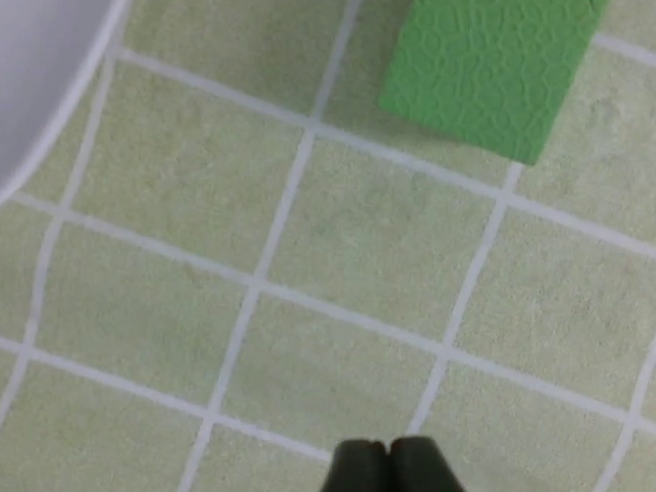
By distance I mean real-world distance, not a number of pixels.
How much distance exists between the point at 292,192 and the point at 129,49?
0.161ft

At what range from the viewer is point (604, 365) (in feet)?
0.701

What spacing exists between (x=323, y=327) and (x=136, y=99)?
0.227 feet

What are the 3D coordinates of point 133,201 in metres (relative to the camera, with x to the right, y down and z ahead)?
(-0.046, -0.011, 0.212)

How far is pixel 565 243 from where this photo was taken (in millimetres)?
209

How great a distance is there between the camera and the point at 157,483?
0.225 meters

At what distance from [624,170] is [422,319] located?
58mm

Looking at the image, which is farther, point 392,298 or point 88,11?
point 392,298

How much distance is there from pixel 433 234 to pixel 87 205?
0.270 ft

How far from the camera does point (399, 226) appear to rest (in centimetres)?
21.0

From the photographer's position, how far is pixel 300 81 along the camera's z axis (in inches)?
8.09

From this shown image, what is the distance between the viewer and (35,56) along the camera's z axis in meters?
0.198

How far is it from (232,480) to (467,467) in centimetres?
5.9

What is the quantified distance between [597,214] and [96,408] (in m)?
0.131

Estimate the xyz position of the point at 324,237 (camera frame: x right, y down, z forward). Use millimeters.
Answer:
(-1, -2, 212)

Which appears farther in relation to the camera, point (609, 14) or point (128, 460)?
point (128, 460)

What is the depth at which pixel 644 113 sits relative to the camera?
203 mm

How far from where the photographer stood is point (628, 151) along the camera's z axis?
0.671 feet

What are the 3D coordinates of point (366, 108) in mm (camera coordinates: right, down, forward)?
(9, -32, 206)

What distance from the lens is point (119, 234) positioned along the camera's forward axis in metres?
0.214
